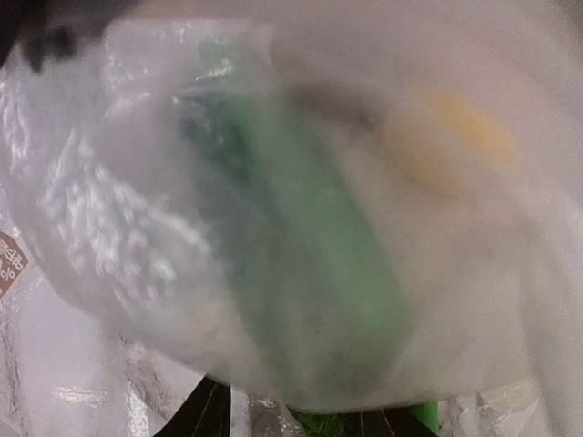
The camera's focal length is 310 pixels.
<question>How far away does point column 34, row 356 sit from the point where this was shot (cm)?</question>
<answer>around 11 cm</answer>
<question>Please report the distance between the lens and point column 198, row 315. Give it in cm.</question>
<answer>around 12 cm</answer>
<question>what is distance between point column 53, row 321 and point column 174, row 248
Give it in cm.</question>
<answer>around 7 cm</answer>
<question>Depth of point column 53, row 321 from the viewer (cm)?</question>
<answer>around 12 cm</answer>
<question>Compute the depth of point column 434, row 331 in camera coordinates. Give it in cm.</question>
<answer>around 11 cm</answer>
